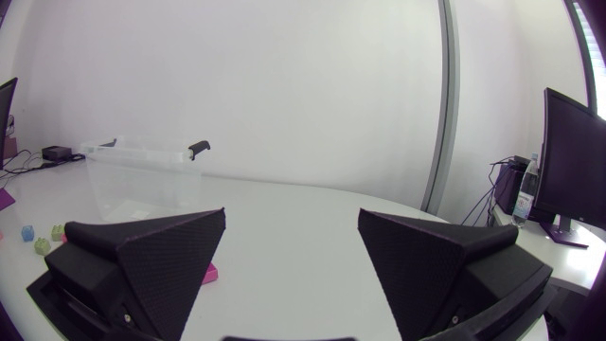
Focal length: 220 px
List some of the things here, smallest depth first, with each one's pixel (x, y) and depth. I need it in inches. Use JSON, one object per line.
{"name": "pink toy block", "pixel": [211, 275], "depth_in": 10.8}
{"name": "clear plastic storage box", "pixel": [132, 178], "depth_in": 12.6}

